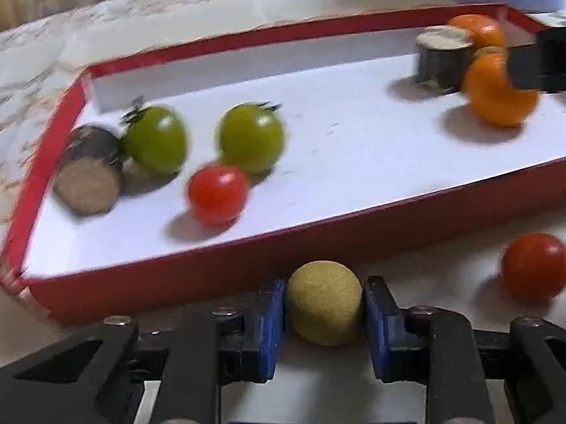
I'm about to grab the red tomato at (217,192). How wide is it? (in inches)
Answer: The width across the red tomato at (217,192) works out to 1.0 inches.
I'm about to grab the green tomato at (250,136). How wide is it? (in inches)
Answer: The width across the green tomato at (250,136) works out to 1.3 inches.
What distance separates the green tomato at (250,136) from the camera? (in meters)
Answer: Relative to the camera, the green tomato at (250,136) sits at a depth of 0.226 meters.
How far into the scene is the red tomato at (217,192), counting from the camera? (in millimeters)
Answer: The red tomato at (217,192) has a depth from the camera of 202 millimeters.
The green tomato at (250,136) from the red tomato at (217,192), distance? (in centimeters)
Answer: The actual distance between the green tomato at (250,136) and the red tomato at (217,192) is close to 3.7 centimeters.
